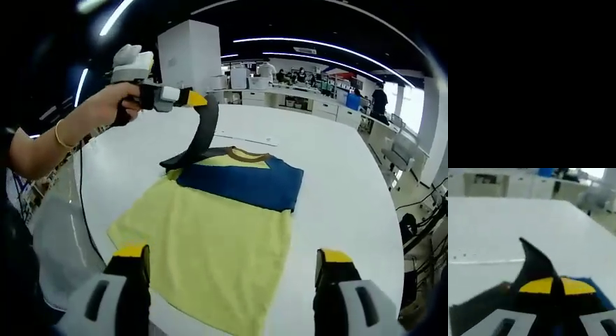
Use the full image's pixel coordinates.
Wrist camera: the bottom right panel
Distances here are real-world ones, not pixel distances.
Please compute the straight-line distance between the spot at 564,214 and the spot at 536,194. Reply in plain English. Approximately 156.7 centimetres.
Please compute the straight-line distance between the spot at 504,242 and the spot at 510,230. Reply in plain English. Approximately 9.0 centimetres.
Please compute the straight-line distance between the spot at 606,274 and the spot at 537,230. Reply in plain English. Approximately 32.4 centimetres.
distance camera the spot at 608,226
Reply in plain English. It's about 256.2 centimetres away.
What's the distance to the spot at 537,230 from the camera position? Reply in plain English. Depth: 57.0 centimetres.
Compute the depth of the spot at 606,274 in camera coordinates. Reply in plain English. I'd say 39.4 centimetres.
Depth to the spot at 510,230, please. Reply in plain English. About 54.7 centimetres from the camera.
